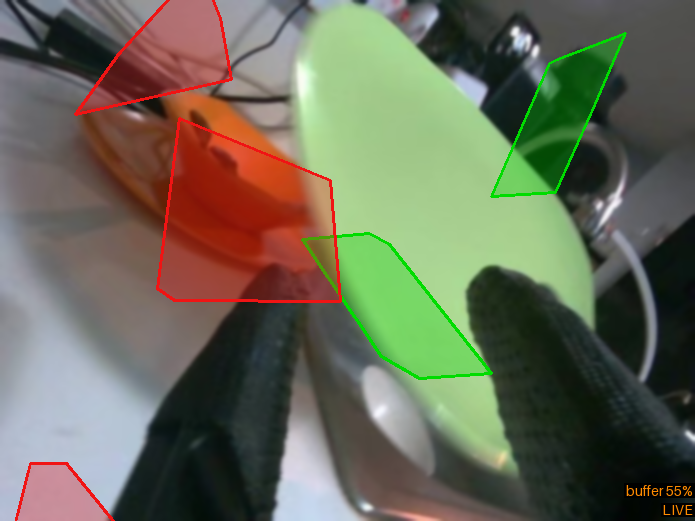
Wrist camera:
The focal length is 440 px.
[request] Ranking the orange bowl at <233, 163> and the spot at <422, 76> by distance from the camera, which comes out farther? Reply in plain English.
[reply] The orange bowl at <233, 163> is more distant.
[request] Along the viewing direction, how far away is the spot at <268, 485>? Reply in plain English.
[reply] About 66 millimeters.
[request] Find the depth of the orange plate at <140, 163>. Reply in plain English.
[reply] It's 351 millimeters away.
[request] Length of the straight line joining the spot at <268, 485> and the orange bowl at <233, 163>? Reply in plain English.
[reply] Roughly 291 millimeters in a straight line.
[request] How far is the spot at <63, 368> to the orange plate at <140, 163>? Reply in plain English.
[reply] roughly 217 millimeters
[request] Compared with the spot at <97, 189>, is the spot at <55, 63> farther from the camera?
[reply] Yep.
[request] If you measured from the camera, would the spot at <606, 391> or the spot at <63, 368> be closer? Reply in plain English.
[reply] The spot at <606, 391> sits closer.
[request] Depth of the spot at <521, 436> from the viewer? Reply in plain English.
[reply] I'd say 75 millimeters.
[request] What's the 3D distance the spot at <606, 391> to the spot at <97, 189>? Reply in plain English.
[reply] I get 320 millimeters.
